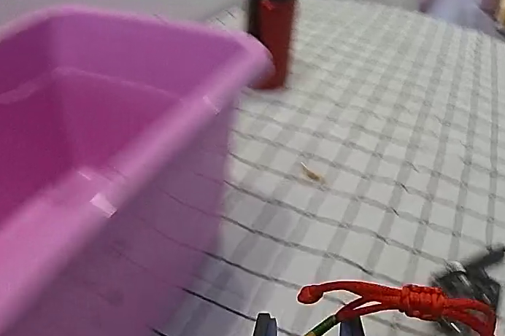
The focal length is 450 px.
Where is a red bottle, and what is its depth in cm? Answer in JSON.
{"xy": [274, 22], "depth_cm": 56.4}
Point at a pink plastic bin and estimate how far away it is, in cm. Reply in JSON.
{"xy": [17, 194], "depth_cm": 38.0}
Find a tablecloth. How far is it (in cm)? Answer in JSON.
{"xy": [455, 135], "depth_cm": 62.0}
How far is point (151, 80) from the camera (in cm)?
36.8
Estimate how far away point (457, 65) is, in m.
0.82
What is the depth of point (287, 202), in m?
0.47
